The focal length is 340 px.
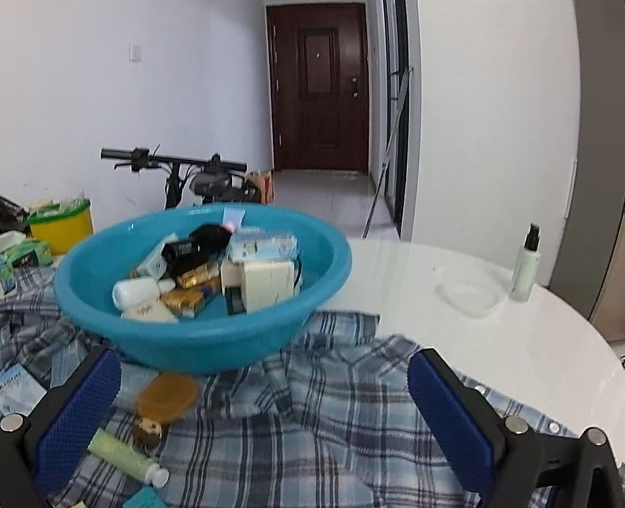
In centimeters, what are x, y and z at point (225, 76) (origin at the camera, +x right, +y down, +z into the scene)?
(-61.2, -133.5, 225.2)

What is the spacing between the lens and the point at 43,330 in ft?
0.972

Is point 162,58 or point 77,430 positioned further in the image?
point 162,58

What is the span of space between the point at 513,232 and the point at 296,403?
1685 mm

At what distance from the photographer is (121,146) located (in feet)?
3.796

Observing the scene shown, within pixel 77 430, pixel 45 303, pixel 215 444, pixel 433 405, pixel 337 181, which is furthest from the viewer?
pixel 337 181

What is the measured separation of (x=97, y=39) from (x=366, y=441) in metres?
1.396

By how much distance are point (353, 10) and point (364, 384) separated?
4.228 meters

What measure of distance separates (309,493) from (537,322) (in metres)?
0.366

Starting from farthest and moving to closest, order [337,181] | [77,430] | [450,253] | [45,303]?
1. [337,181]
2. [450,253]
3. [45,303]
4. [77,430]

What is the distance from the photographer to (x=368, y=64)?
3561 mm

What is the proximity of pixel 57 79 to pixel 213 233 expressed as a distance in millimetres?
899

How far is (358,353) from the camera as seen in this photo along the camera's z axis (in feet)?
1.066

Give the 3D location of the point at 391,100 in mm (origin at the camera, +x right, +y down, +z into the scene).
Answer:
(716, -1300, 2683)

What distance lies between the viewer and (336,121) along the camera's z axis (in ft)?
12.876

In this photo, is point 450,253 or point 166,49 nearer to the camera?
point 450,253

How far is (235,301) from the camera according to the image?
0.394 m

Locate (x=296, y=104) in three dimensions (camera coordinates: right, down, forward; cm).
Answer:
(-15.2, -181.3, 390.2)

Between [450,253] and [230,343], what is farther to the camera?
[450,253]

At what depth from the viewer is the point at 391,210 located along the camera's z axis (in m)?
2.823

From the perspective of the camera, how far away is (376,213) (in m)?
2.838

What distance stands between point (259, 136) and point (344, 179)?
1125mm

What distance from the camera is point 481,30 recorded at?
1172 mm
